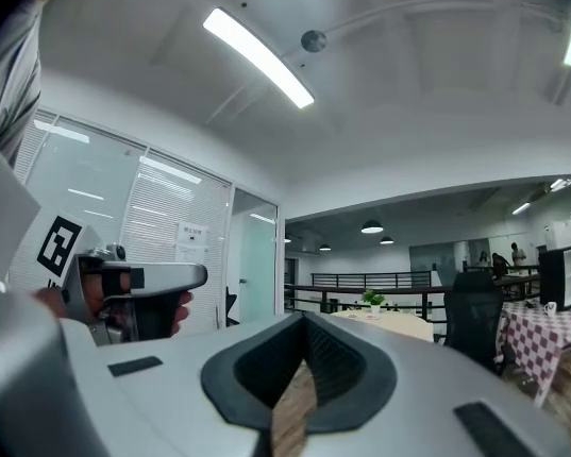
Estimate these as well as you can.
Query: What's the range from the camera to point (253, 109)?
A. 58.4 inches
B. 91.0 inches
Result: B. 91.0 inches
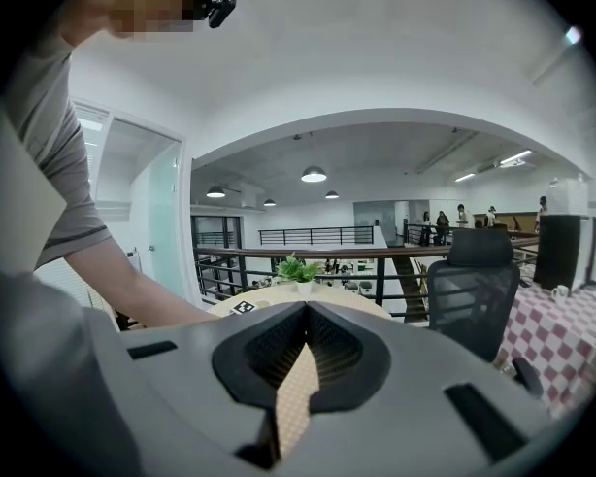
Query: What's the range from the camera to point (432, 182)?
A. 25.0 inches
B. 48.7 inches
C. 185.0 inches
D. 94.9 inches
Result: C. 185.0 inches
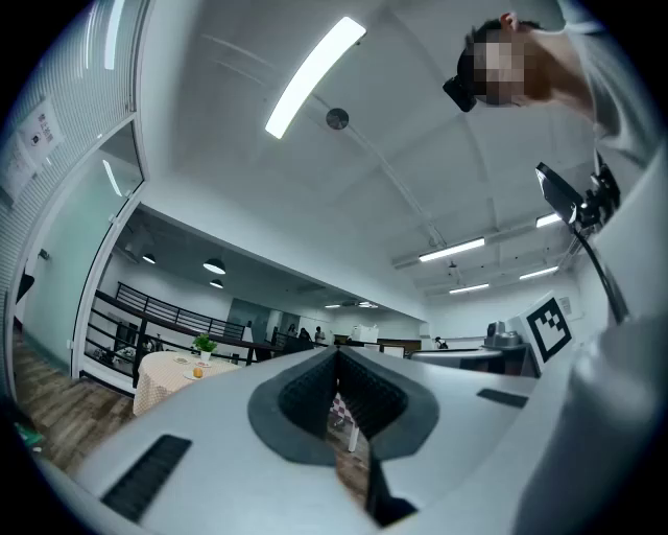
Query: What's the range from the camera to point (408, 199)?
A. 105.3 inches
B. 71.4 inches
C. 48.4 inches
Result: A. 105.3 inches
